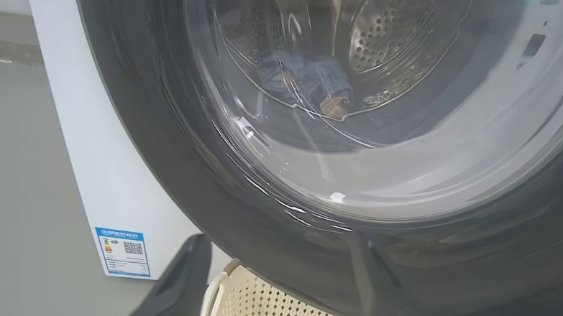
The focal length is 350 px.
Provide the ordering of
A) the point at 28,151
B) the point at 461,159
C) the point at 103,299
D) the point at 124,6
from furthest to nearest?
1. the point at 28,151
2. the point at 103,299
3. the point at 461,159
4. the point at 124,6

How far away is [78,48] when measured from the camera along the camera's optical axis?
345 millimetres

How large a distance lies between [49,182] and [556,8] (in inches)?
33.56

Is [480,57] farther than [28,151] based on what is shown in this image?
No

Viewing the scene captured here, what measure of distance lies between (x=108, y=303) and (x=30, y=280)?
133 millimetres

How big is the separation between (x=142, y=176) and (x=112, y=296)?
0.802 ft

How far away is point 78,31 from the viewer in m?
0.335

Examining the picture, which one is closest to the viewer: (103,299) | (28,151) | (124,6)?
(124,6)

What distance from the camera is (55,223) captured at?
0.641 m

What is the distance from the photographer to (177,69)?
0.340 meters

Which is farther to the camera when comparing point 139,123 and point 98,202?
point 98,202

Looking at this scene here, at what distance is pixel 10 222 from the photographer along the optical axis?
0.630 meters

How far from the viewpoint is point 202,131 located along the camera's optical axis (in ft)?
1.189

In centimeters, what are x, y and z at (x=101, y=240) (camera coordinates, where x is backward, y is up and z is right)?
(-50.6, -11.9, -25.8)

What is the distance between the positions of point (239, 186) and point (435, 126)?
241mm

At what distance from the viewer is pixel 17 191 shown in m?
0.691

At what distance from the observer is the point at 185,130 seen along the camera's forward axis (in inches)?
14.16

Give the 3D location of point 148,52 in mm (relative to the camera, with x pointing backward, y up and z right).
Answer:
(-323, 94, -118)

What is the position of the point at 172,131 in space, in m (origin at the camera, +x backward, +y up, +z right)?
(-0.358, 0.026, -0.108)

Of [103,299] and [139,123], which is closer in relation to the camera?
[139,123]

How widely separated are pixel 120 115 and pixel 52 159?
1.764 ft

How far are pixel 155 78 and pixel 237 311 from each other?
0.362 m

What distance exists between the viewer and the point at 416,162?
1.429 feet
